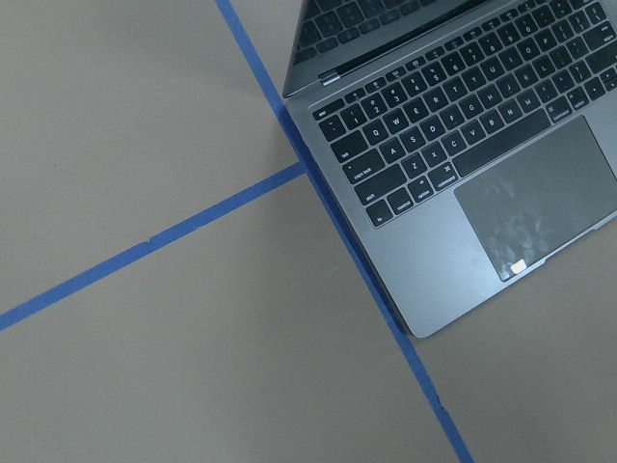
What's the distance to pixel (170, 32) from the camera position?
=> 332 mm
How far do you reckon pixel (179, 325) is from pixel (613, 150)?
=> 382 mm
Depth of pixel (613, 150) from the viewer?
=> 379 mm
How far is pixel (314, 282) from me, looking through this camera?
=> 340 mm
How long would a straight line from pixel (508, 394) to pixel (376, 20) be?
=> 303 mm
